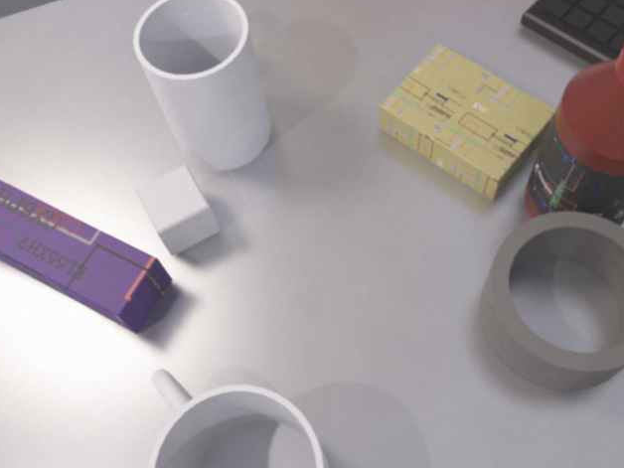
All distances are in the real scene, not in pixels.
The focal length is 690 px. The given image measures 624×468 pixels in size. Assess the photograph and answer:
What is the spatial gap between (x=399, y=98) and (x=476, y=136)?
60mm

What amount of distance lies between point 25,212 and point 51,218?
19mm

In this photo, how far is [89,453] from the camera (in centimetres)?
42.0

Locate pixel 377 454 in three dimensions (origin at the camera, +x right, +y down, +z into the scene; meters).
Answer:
(0.038, 0.130, 0.407)

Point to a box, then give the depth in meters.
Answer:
(44, 242), 0.442 meters

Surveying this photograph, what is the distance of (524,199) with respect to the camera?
0.470m

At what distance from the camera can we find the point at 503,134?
18.13 inches

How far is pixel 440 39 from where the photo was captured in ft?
1.754

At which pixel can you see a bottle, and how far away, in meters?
(613, 131), 0.355 meters

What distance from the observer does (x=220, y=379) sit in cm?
43.4

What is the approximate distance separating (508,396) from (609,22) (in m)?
0.289

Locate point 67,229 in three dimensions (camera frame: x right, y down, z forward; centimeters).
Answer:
(-15.9, -0.3, 44.5)

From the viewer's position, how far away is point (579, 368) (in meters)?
0.372

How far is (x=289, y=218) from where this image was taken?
18.83 inches

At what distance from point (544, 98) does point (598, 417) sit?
0.750 feet

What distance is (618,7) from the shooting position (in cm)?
51.3

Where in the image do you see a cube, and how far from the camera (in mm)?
[178, 210], 444 mm
